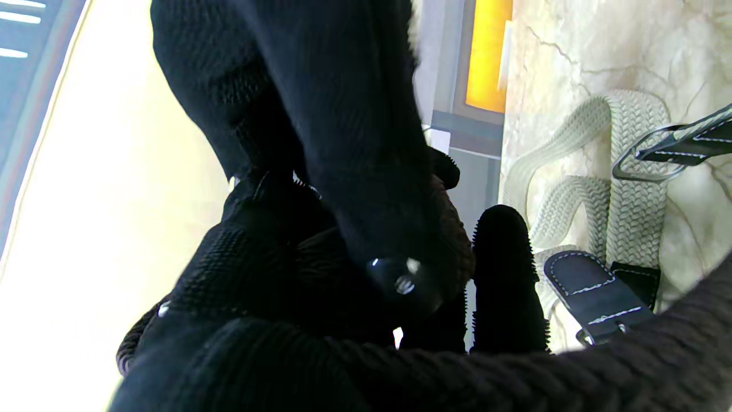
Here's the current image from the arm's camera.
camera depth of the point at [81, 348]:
378 millimetres
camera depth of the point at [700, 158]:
167 millimetres
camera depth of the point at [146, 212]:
406 millimetres
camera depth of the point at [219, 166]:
424 millimetres
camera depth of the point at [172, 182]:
414 millimetres
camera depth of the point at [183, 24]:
74 millimetres
